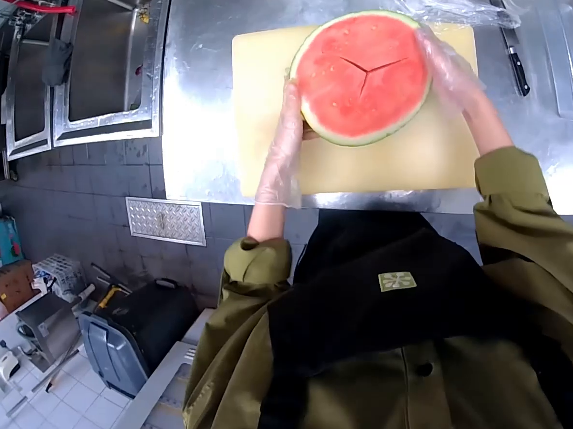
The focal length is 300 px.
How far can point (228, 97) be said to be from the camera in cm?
55.9

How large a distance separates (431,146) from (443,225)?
3.368 ft

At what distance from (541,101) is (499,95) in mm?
110

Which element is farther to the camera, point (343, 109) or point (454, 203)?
point (454, 203)

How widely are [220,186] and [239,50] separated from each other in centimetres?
27.8

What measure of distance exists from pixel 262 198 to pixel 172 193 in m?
0.360

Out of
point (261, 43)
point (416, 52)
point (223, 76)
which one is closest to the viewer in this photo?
point (416, 52)

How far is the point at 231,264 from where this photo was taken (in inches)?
16.06

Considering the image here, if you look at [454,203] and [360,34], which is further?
[454,203]

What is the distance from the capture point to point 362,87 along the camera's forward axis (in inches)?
14.53

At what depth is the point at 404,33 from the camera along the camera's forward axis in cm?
32.6

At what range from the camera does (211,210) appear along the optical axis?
153.2cm

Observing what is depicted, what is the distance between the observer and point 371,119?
0.408 metres

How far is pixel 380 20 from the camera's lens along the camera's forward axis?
339 mm

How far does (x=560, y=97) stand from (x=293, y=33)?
1.868 ft

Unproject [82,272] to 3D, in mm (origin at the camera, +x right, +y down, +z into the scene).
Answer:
(-1587, 471, 1867)

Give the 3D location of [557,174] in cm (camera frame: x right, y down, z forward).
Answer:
(58.2, -7.4, 44.6)

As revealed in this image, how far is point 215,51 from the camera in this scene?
526 mm

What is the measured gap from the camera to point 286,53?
1.533 feet

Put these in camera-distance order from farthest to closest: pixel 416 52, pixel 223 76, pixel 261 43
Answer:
1. pixel 223 76
2. pixel 261 43
3. pixel 416 52

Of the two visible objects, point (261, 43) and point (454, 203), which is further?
point (454, 203)

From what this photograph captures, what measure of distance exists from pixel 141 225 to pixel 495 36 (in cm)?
188.3

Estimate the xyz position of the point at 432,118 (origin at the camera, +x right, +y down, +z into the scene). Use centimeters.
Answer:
(23.1, -15.5, 42.2)
